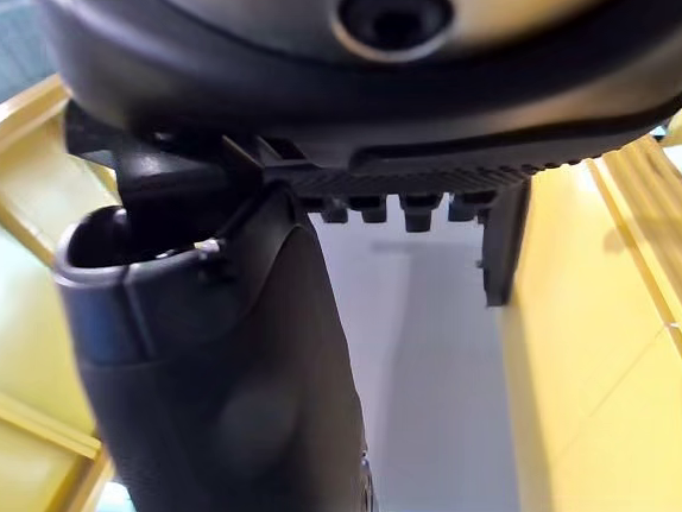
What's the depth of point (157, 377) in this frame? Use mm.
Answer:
51
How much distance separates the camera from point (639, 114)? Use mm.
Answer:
53
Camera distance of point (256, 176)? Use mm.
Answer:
65
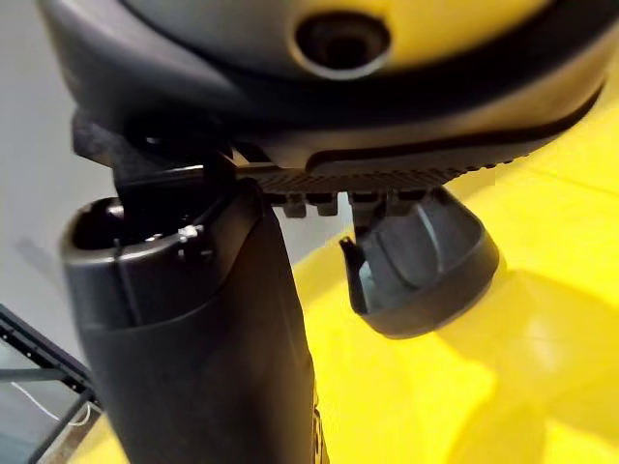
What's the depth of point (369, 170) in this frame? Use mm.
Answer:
69
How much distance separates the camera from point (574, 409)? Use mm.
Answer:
128
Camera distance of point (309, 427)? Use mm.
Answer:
80
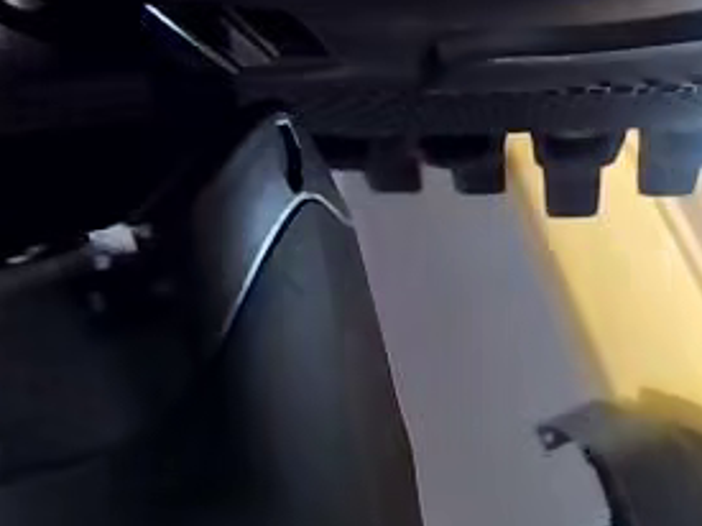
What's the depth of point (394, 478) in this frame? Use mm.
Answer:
82
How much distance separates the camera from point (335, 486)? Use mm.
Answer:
69
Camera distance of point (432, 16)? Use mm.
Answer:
56
